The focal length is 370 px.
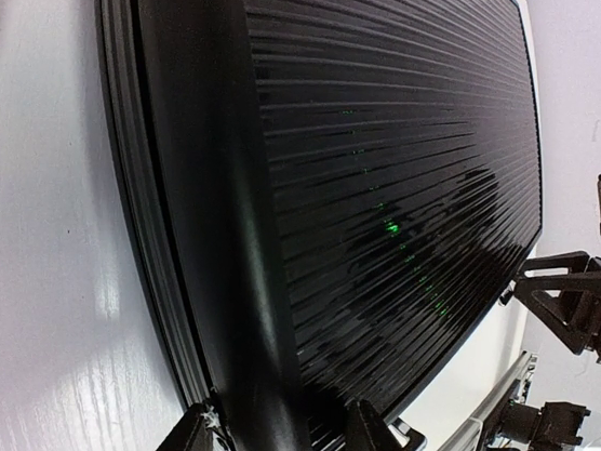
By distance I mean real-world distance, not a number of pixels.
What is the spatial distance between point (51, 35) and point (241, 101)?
7.8 centimetres

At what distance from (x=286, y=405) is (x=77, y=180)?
8.9cm

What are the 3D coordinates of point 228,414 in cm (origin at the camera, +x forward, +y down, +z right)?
(8.0, 4.6, -1.7)

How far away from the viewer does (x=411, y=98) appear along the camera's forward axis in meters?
0.12

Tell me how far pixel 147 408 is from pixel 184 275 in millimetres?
81

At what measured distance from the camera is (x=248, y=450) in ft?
0.27

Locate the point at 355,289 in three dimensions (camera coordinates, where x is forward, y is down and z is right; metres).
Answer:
(0.099, 0.017, 0.015)

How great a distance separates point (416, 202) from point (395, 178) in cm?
1.5

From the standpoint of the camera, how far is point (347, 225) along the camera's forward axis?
0.315 ft

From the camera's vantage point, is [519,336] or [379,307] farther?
[519,336]

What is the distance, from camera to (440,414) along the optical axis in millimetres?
323

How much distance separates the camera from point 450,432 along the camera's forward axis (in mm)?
363

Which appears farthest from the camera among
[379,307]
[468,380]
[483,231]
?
[468,380]

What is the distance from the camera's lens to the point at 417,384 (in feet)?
0.42

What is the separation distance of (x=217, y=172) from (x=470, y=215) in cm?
12.6

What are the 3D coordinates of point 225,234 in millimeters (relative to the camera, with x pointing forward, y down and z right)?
(68, 2, -14)

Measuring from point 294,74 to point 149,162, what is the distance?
39 mm

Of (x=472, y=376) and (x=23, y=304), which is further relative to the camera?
(x=472, y=376)

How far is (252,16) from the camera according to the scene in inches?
2.86

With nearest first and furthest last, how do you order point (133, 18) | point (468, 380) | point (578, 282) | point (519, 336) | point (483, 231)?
1. point (133, 18)
2. point (483, 231)
3. point (578, 282)
4. point (468, 380)
5. point (519, 336)

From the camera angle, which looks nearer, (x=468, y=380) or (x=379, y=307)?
(x=379, y=307)

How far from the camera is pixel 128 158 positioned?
78 millimetres

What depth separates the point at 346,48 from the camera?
95 millimetres
